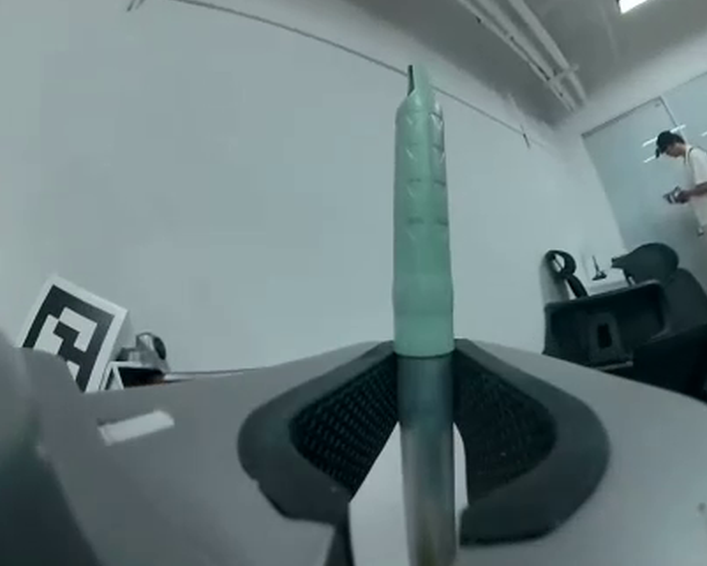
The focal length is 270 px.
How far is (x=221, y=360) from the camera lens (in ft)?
1.855

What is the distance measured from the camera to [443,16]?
1385mm

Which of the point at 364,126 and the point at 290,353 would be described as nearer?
the point at 290,353

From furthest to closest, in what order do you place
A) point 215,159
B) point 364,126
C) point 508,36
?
1. point 508,36
2. point 364,126
3. point 215,159

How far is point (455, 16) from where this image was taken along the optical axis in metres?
1.486

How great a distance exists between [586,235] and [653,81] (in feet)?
6.366

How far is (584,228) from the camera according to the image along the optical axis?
6.406 feet

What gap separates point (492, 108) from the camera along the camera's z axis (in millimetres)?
1440

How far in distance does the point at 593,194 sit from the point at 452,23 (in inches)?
92.33

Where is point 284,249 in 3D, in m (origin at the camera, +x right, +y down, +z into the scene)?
(-0.168, -0.077, 0.665)

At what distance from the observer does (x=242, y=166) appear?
0.635 metres

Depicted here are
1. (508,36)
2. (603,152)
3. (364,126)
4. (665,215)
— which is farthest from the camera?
(603,152)

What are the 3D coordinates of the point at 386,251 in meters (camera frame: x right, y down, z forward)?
(0.099, -0.094, 0.805)

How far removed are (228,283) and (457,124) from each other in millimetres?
1287

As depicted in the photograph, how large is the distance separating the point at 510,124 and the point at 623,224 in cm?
181.2

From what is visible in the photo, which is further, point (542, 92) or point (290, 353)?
point (542, 92)

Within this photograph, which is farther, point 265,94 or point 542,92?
point 542,92

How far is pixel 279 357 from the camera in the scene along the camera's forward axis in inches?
24.45

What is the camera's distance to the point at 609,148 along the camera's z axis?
1.742 metres

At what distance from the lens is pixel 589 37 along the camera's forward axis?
1.385 metres

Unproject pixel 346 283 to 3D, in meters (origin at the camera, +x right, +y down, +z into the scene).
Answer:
(-0.019, 0.000, 0.728)

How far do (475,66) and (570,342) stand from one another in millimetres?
2138

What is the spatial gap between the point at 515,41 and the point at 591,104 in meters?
1.615
